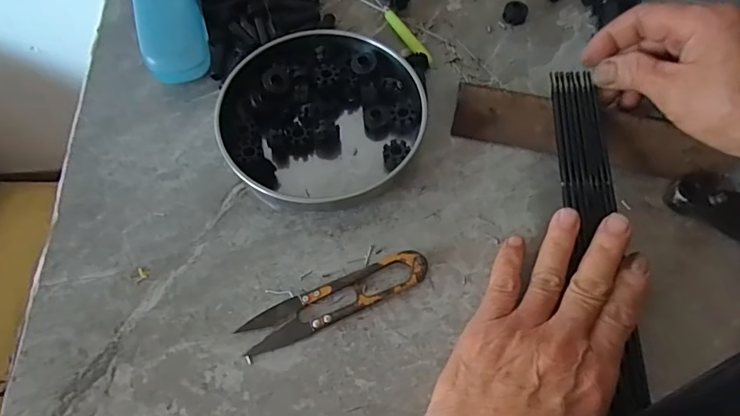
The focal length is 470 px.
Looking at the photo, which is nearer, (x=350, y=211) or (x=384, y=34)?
(x=350, y=211)

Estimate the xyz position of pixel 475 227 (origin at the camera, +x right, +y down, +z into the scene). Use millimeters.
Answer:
(69, 13, 311)

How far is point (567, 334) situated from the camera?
9.54 inches

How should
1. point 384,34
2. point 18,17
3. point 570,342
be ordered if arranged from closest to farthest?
point 570,342, point 384,34, point 18,17

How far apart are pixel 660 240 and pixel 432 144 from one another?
0.525ft

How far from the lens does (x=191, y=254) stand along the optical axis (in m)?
0.305

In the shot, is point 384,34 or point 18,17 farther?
point 18,17

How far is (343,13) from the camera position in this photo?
0.407 meters

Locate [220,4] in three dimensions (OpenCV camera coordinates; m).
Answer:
(-0.120, -0.164, 0.381)

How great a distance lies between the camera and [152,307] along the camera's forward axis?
0.290m

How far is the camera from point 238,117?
1.098 ft

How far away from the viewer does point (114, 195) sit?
326 millimetres

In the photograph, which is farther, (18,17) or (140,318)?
(18,17)

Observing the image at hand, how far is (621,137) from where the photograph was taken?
0.325 meters

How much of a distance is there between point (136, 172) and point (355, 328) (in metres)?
0.191

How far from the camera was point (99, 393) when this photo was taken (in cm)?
26.9

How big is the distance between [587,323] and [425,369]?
0.091m

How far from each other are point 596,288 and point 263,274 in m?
0.194

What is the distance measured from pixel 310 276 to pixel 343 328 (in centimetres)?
3.9

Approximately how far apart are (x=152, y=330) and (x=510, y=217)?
0.234 m

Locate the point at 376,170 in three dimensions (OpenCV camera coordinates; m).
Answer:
(0.005, -0.026, 0.330)

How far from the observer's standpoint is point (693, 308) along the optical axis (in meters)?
0.285

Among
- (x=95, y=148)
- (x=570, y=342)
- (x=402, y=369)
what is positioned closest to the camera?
(x=570, y=342)
